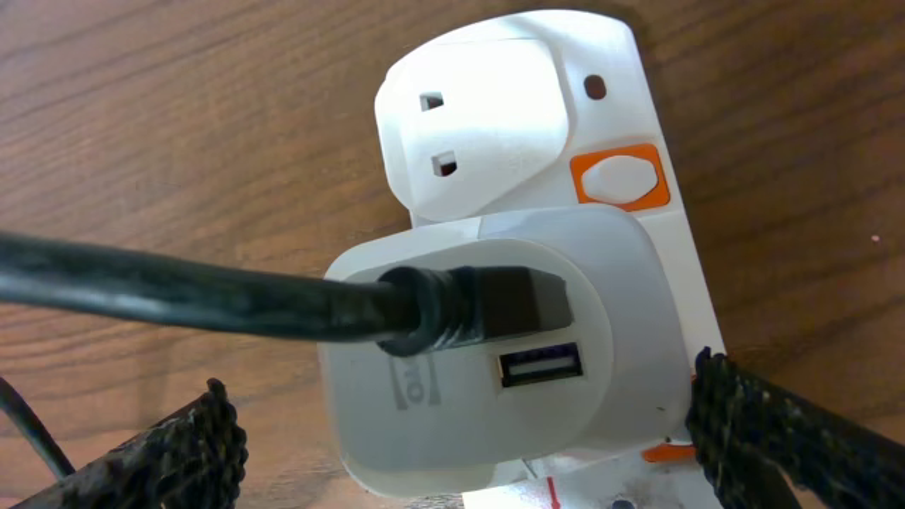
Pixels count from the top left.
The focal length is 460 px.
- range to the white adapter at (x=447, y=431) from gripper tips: 18 millimeters
